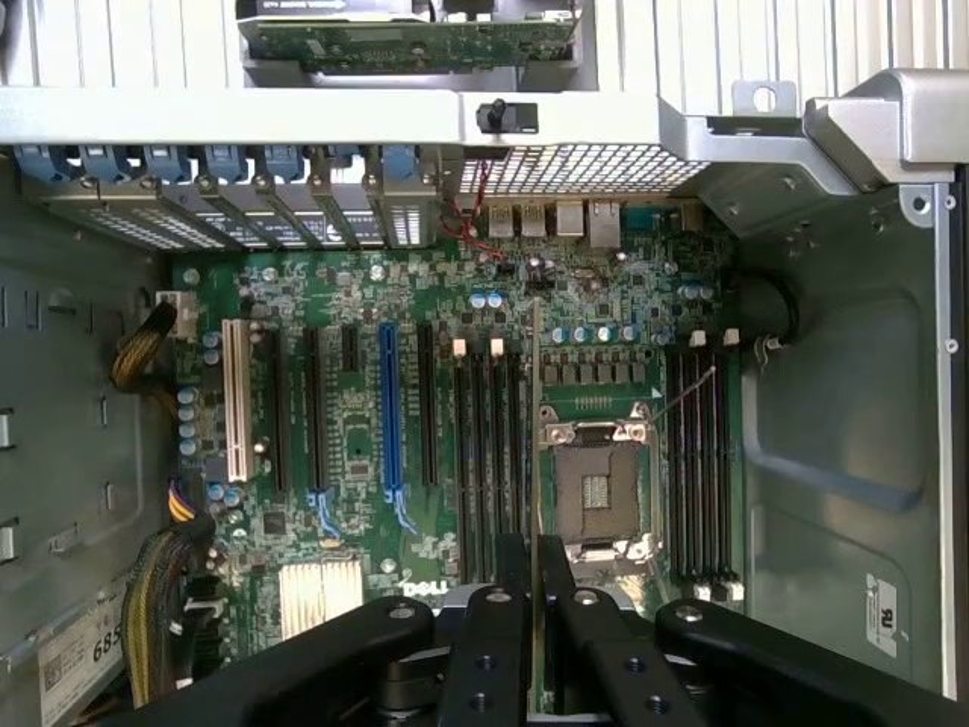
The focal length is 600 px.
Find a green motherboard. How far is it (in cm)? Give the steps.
Pixel: (395, 359)
Edges: (183, 459), (738, 400)
Apparent size = √((738 − 183)² + (459 − 400)²) = 558 px
Actual size ≈ 31.9 cm
Depth = focal length × actual size ÷ apparent size = 600 × 31.9 ÷ 558 = 34.3 cm
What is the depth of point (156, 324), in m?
0.263
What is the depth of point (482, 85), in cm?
34.9
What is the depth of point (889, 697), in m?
0.077
